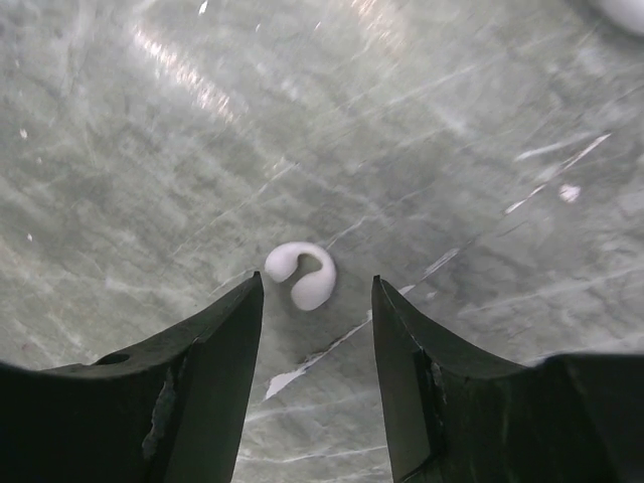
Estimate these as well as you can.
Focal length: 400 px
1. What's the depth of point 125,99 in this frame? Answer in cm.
14.7cm.
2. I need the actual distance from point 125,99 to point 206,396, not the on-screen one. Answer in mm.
118mm.
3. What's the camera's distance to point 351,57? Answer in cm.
13.4cm.
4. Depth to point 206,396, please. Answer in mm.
86mm.
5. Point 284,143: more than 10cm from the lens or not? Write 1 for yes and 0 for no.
1
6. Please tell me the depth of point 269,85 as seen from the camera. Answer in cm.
14.0cm.
